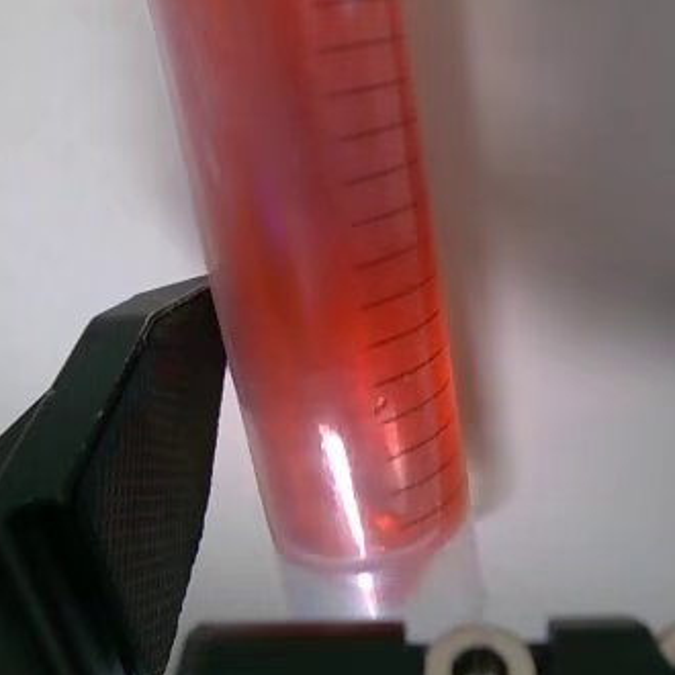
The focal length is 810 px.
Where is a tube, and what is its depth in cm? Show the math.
Pixel: (305, 160)
Opposite edges: (195, 200), (422, 140)
Size in the image = sqrt((422 - 195)^2 + (200 - 140)^2) = 235 px
Physical size: about 2.5 cm
Depth = focal length * physical size / size in the image = 810 * 2.5 / 235 = 8.6 cm
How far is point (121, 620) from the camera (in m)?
0.067
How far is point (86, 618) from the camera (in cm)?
6.5
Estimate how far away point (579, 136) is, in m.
0.099
